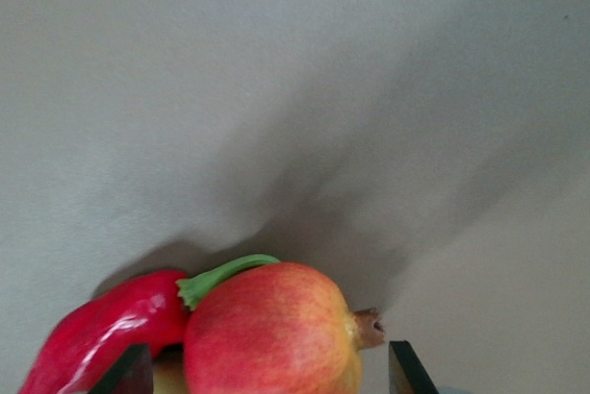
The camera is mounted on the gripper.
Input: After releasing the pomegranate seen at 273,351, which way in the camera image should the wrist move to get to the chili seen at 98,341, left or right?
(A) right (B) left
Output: B
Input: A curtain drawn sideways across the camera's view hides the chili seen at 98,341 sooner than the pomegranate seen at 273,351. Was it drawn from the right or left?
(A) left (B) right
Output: A
